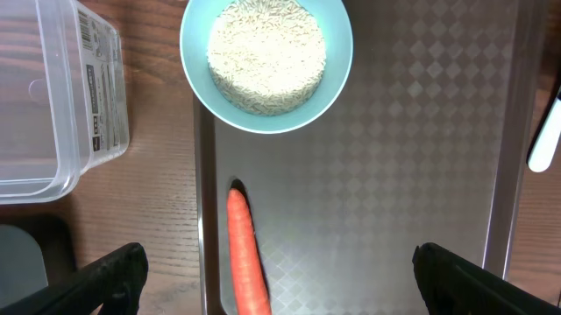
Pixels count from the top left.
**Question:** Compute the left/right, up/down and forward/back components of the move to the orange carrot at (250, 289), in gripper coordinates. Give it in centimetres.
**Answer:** Left 2.8 centimetres, down 14.2 centimetres, forward 10.3 centimetres.

